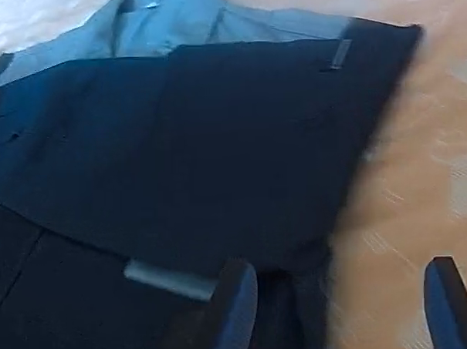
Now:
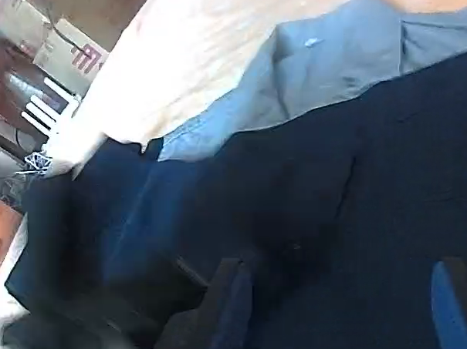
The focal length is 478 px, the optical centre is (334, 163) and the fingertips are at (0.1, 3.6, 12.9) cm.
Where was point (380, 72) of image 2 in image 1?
[191, 40]
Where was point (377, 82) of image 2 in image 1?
[184, 49]
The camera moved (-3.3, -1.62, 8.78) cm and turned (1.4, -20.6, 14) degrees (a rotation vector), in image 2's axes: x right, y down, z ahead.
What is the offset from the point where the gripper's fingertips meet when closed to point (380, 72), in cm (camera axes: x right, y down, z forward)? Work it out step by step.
Same point in image 1: (191, 40)
Lens distortion: too large to triangulate
Depth by eye ≈ 33.0 cm
Right of the camera ≈ 3.3 cm
Down from the camera ≈ -6.4 cm
Offset = (right, down, depth) - fingertips = (3.3, -6.4, 33.0) - (0.1, 3.6, 12.9) = (3.2, -10.0, 20.1) cm
If I closed now, would that point be between the fingertips? no
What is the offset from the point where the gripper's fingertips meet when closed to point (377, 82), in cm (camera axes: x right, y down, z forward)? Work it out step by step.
Same point in image 1: (184, 49)
Lens distortion: too large to triangulate
Depth by eye ≈ 32.8 cm
Right of the camera = (x - centre x) · depth / focal length = (377 - 334) · 32.8 / 478 = 3.0 cm
Down from the camera = (y - centre y) · depth / focal length = (82 - 163) · 32.8 / 478 = -5.6 cm
Offset = (right, down, depth) - fingertips = (3.0, -5.6, 32.8) - (0.1, 3.6, 12.9) = (2.9, -9.2, 19.9) cm
If I closed now, would that point be between the fingertips? no
